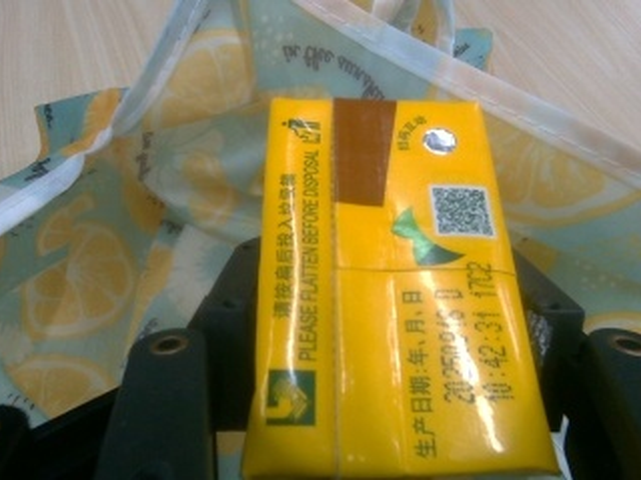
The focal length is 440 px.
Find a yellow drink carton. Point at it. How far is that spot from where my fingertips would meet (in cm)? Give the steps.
Where the fingertips would meet: pixel (364, 265), depth ≈ 11.2 cm
Yellow drink carton: pixel (397, 301), depth ≈ 6.9 cm
Forward = object depth − fingertip depth = 6.9 − 11.2 = -4.3 cm
Right of the fingertips ≈ 0.2 cm
Down from the fingertips ≈ 0.3 cm
Distance = √(forward² + right² + down²) = √((-4.3)² + 0.2² + 0.3²) = 4.3 cm
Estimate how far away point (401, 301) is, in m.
0.069
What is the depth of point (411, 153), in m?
0.080
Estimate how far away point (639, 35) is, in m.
0.272
